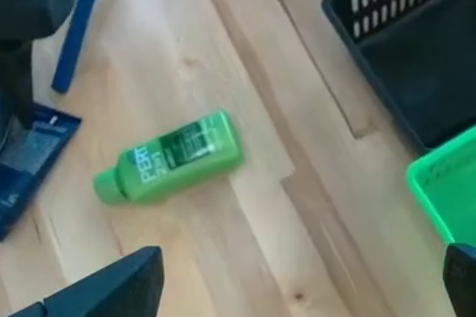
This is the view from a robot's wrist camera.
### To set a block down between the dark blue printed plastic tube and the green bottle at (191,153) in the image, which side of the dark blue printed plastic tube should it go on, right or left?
right

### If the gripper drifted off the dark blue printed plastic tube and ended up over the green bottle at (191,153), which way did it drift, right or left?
right

